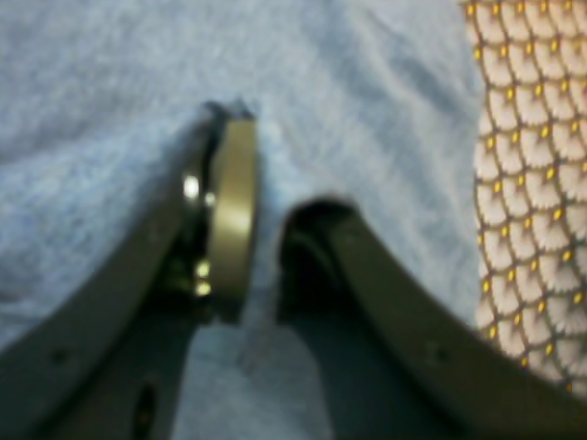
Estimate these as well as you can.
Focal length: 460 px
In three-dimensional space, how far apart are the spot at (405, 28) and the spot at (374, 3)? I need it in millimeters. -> Just about 22 mm.
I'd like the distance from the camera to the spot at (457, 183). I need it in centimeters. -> Looks like 25.8 cm.
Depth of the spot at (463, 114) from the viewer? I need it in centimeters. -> Close to 25.8 cm.
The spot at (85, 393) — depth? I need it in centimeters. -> Its depth is about 5.4 cm.
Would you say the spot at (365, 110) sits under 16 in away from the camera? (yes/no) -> yes
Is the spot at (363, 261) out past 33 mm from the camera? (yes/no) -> yes
